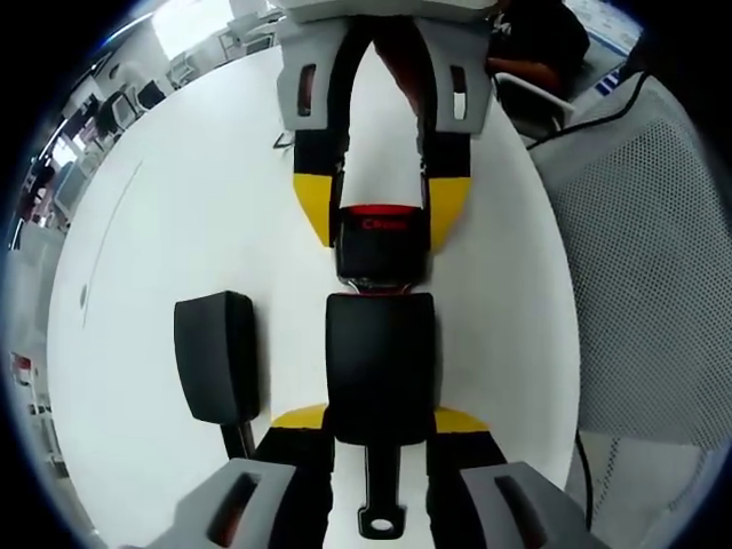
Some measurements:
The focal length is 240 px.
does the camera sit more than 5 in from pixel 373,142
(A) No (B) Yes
B

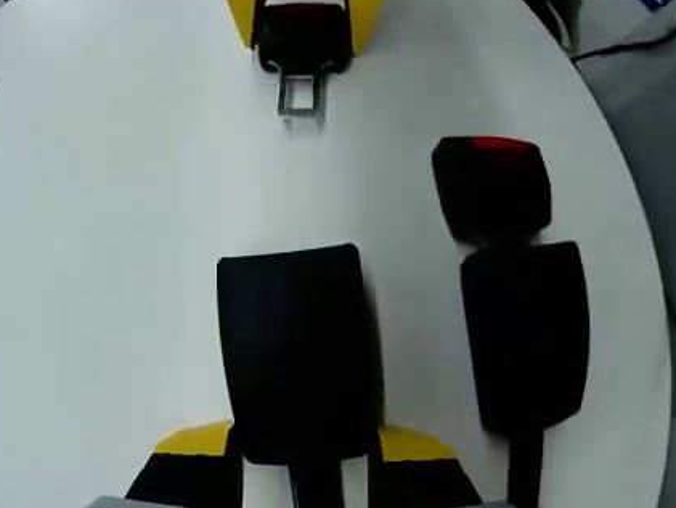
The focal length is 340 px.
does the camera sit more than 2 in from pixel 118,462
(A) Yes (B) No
A

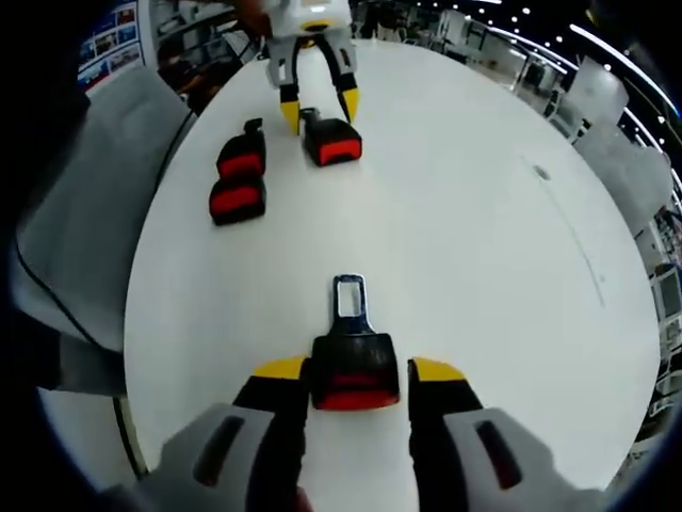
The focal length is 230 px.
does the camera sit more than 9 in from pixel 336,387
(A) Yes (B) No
B

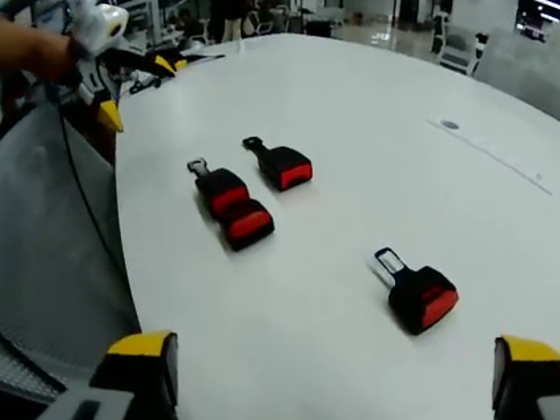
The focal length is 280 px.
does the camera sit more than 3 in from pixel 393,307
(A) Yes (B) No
A

